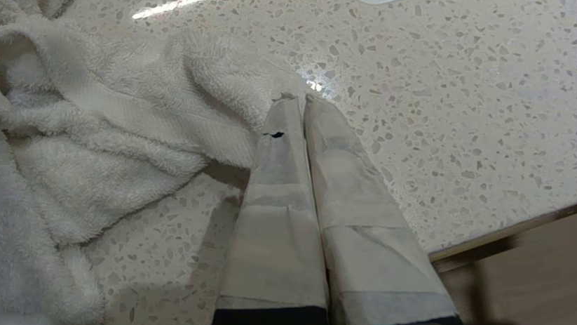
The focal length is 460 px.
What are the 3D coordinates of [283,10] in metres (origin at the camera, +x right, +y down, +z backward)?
(-0.003, -0.081, -0.237)

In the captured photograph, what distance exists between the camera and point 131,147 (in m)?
0.195

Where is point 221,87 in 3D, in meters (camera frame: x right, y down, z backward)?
(-0.029, -0.031, -0.186)

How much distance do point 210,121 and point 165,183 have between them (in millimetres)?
36

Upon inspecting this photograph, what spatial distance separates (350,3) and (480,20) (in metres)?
0.070

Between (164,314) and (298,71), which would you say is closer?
(164,314)

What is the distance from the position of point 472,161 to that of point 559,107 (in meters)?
0.055

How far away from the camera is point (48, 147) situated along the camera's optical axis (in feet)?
0.628

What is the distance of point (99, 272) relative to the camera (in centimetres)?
20.0

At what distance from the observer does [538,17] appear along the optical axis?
0.244m

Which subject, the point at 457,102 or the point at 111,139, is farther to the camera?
the point at 457,102

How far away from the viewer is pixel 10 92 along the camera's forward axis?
18.9 cm

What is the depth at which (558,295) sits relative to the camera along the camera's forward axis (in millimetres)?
880

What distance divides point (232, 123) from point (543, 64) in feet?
0.546

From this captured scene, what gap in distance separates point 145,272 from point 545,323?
0.922 metres

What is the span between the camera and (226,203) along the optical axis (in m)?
0.211

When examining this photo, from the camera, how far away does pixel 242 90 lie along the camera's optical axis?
0.186 m

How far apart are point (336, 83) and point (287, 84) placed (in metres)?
0.035

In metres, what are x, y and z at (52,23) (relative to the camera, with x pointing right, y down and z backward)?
(-0.105, -0.062, -0.190)

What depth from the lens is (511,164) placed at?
0.223 meters

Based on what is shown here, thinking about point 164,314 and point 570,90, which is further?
point 570,90
